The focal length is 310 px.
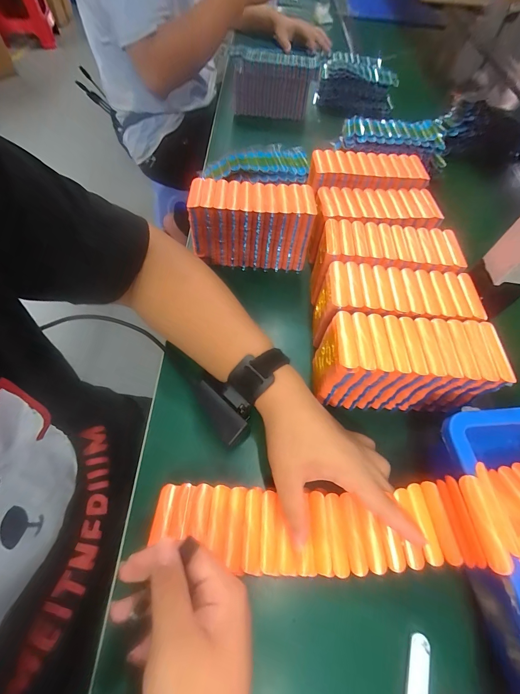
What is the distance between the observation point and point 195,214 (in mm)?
381

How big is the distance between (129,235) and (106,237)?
0.99 inches

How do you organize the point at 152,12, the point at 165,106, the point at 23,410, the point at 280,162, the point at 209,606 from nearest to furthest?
the point at 209,606, the point at 23,410, the point at 280,162, the point at 152,12, the point at 165,106

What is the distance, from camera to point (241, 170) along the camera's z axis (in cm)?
49.2

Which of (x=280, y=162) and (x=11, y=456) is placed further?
(x=280, y=162)

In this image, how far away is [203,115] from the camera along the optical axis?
0.830 meters

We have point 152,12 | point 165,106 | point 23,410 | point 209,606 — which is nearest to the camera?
point 209,606

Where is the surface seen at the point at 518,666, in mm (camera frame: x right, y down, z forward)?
(190, 235, 231)

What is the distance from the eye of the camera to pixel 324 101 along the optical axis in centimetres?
74.8

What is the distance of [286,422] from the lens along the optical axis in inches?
10.98

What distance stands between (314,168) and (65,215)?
1.069 feet

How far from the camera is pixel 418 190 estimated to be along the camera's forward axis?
1.415 feet

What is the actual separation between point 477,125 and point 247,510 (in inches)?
31.98

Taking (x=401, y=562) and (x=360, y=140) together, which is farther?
(x=360, y=140)

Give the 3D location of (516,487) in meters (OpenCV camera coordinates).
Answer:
(0.243, 0.133, 0.297)

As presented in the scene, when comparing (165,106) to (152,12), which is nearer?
(152,12)

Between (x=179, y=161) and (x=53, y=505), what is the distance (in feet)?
2.935

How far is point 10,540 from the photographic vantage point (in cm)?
27.6

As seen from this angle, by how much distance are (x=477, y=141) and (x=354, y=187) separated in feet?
1.420

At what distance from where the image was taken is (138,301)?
1.219 ft

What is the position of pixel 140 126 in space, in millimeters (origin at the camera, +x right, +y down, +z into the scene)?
(-313, -578, 825)

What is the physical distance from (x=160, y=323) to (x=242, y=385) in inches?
5.18

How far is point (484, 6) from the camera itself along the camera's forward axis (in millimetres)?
1198
